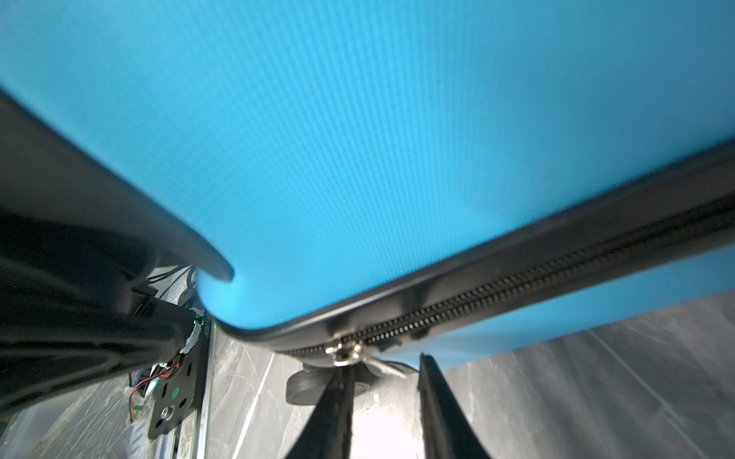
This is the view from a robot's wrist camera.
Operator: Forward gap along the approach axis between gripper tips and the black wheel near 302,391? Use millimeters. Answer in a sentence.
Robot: Moving straight along its axis, the tool tip reaches the level of the black wheel near 302,391 after 46 mm.
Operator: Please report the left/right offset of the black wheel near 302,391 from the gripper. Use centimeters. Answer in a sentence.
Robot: Lining my fingers up with the black wheel near 302,391 takes a sideways move of 5.4 cm left.
